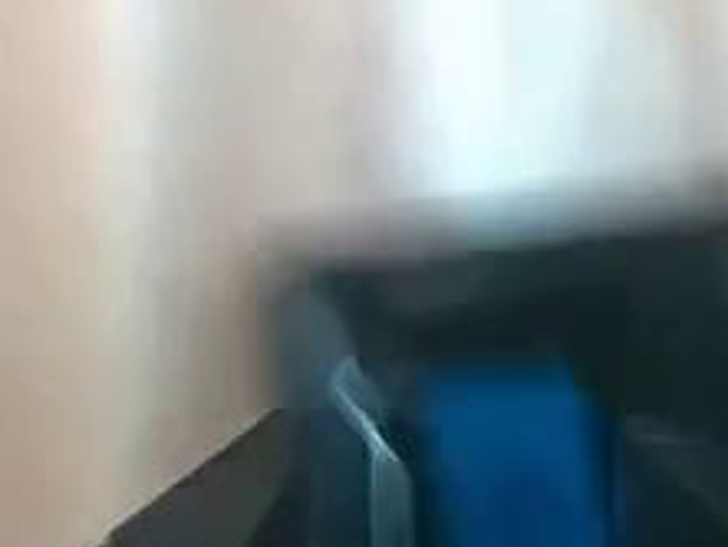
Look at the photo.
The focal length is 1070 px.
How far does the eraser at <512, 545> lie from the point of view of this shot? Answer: ~0.138 m
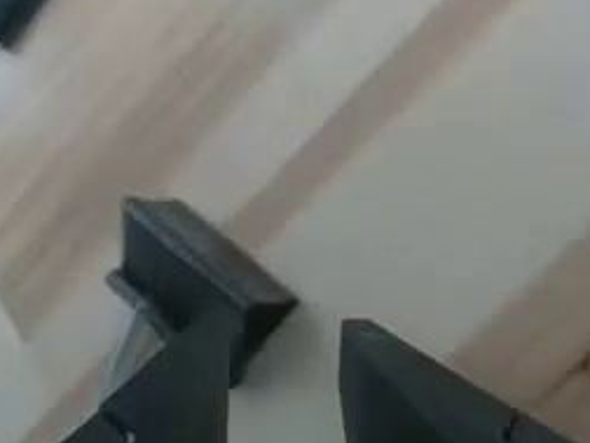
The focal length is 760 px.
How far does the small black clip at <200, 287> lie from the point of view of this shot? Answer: ~0.126 m
